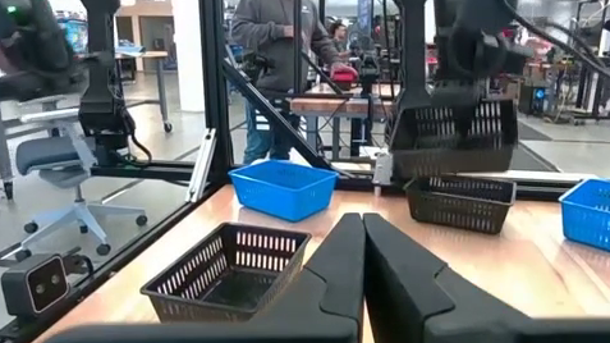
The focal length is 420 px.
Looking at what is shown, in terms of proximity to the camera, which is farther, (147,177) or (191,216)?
(147,177)

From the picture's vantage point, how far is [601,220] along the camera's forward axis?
0.526 meters

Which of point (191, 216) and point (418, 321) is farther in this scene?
point (191, 216)

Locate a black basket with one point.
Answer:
(450, 133)

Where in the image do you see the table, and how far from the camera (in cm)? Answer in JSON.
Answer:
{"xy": [335, 105], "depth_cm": 220.0}

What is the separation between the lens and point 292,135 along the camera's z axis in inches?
31.44

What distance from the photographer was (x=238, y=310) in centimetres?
35.4

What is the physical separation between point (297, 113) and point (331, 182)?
1639 mm

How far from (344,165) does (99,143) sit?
0.529 meters

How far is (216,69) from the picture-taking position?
2.565ft

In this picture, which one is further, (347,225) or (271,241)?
(271,241)

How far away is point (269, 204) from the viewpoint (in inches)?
26.62

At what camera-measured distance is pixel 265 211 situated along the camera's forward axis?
690 millimetres

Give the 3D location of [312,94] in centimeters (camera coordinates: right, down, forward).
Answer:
(4.7, -43.7, 232.9)

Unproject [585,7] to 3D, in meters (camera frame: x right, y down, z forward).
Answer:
(3.137, -1.841, 4.380)

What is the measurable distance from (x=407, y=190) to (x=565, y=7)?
502.4 centimetres

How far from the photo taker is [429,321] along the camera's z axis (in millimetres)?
58

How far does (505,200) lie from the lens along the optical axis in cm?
68.6

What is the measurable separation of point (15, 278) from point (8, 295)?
21mm
